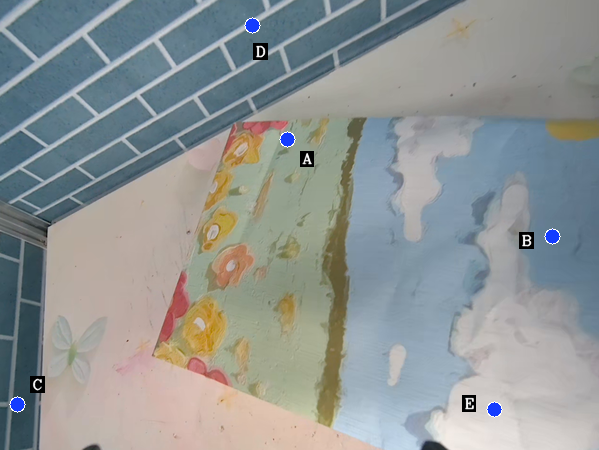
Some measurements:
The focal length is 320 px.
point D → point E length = 16.2 inches
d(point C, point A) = 20.6 inches
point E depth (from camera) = 6.1 inches
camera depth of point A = 10.9 inches
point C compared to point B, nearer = Point B
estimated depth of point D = 15.8 inches
